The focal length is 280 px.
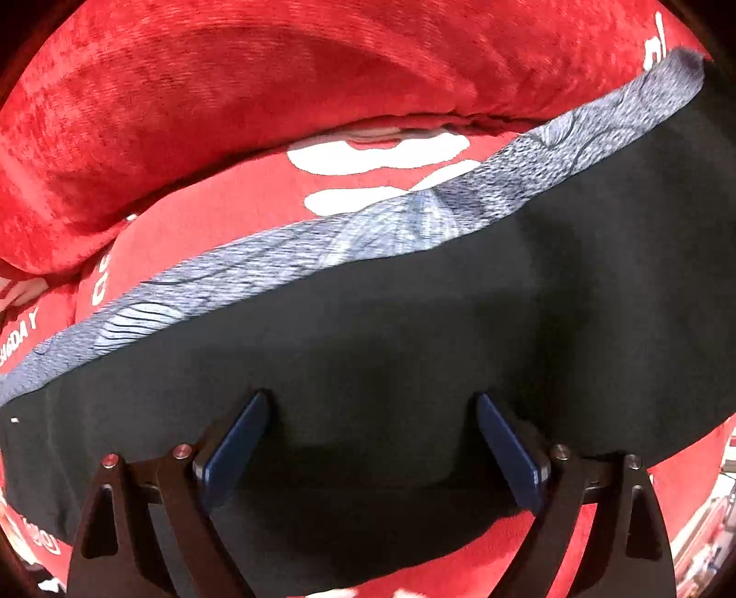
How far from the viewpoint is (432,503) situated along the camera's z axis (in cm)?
10.6

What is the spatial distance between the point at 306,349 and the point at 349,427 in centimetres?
4.4

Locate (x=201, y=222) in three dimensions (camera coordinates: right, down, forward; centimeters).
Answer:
(-14.0, -7.5, 19.5)

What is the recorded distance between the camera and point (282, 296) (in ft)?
0.49

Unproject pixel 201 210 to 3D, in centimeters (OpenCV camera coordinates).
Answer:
(-14.4, -8.7, 19.7)

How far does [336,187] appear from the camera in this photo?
0.654 ft

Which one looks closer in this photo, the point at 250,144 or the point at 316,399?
the point at 316,399

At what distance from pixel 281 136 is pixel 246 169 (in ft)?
0.15

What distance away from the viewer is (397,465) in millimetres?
114

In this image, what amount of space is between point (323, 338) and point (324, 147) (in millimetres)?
171

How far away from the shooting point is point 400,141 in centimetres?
21.1

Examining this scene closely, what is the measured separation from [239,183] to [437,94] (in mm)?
176

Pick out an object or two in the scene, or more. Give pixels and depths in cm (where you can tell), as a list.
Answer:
- red plush sofa cover [230, 92]: 12.6 cm
- black pants [414, 350]
- grey patterned band [322, 249]

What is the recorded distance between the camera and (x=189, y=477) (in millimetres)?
60

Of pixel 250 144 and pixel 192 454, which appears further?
pixel 250 144

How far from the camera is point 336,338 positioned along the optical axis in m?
0.14

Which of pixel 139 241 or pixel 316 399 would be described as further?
pixel 139 241

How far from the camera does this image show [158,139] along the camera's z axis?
0.445 ft
